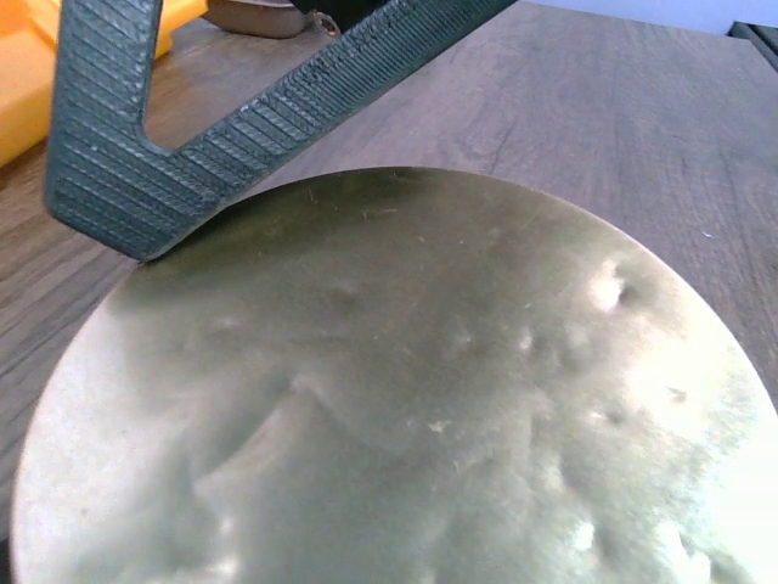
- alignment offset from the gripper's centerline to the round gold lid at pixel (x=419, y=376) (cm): right by 0.2; up by 4.0
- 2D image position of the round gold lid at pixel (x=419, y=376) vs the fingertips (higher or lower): higher
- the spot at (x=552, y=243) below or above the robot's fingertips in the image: above
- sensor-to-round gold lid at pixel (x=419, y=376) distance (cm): 5.5
